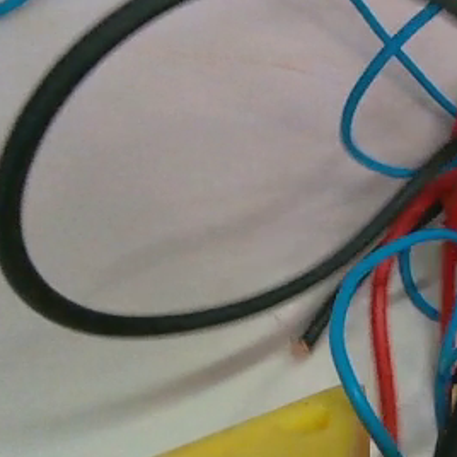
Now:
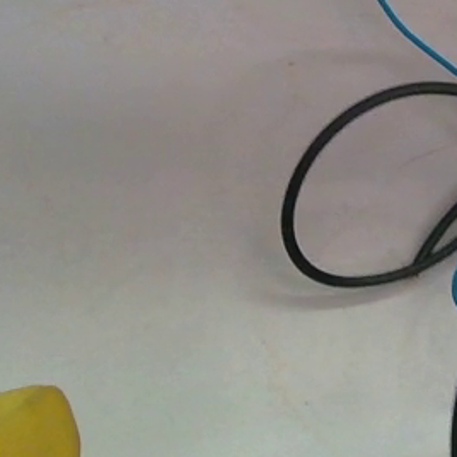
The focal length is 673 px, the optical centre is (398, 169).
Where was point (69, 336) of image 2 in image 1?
out of view
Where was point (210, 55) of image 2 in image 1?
out of view
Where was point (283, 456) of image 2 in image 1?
out of view
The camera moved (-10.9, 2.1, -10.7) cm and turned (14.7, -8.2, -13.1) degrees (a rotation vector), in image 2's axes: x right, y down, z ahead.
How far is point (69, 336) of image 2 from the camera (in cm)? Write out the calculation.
Match in image 1: out of view, so can't triangulate
Depth by eye ≈ 15.9 cm
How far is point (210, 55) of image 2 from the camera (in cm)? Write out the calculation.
Match in image 1: out of view, so can't triangulate
Depth by eye ≈ 18.9 cm
